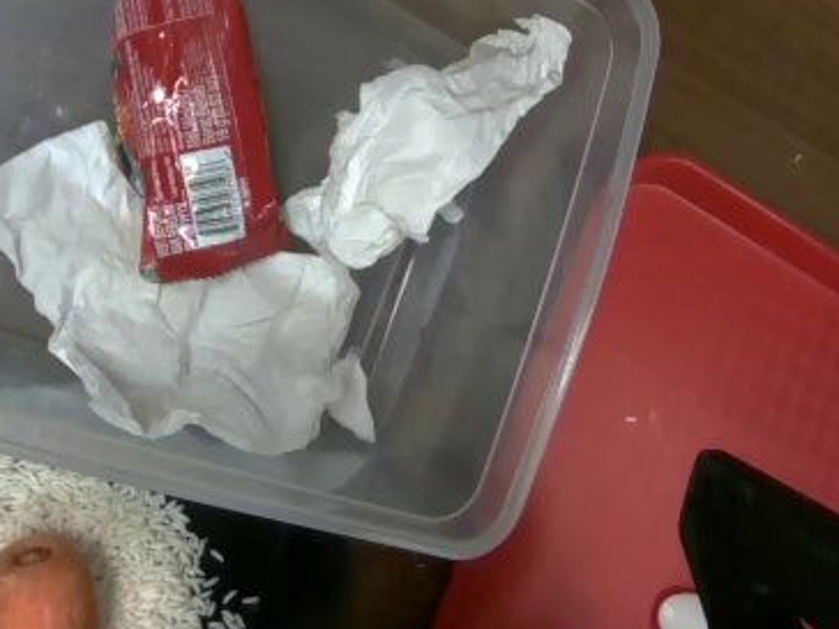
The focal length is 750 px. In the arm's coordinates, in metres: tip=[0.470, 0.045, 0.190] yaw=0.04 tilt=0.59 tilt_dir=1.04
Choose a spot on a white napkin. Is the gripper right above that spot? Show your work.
White napkin: pixel (210, 351)
Where the gripper would land: (156, 341)
Gap right in the picture: about 0.021 m
Gap up in the picture: about -0.005 m
Picture right, in the arm's axes = (cos(yaw), sin(yaw)) = (cos(0.04), sin(0.04)) = (0.999, 0.040)
Picture up, in the arm's axes = (-sin(yaw), cos(yaw)) = (-0.040, 0.999)
Move = gap right * picture right + gap up * picture up = 0.021 * (0.999, 0.040) + (-0.005) * (-0.040, 0.999) = (0.021, -0.004) m
Goal = tip + move = (0.470, 0.045) + (0.021, -0.004) = (0.491, 0.041) m
Length of the move = sqrt(0.021^2 + (-0.004)^2) = 0.021 m
Lined up (within 0.02 m)? 0.021 >= 0.02, so no
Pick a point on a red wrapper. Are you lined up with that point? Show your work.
Red wrapper: pixel (190, 104)
Where the gripper would land: (156, 341)
Gap right in the picture: about 0.010 m
Gap up in the picture: about 0.079 m
Picture right, in the arm's axes = (cos(yaw), sin(yaw)) = (cos(0.04), sin(0.04)) = (0.999, 0.040)
Picture up, in the arm's axes = (-sin(yaw), cos(yaw)) = (-0.040, 0.999)
Move = gap right * picture right + gap up * picture up = 0.010 * (0.999, 0.040) + 0.079 * (-0.040, 0.999) = (0.007, 0.079) m
Goal = tip + move = (0.470, 0.045) + (0.007, 0.079) = (0.477, 0.124) m
Length of the move = sqrt(0.007^2 + 0.079^2) = 0.079 m
Lined up (within 0.02 m)? 0.079 >= 0.02, so no
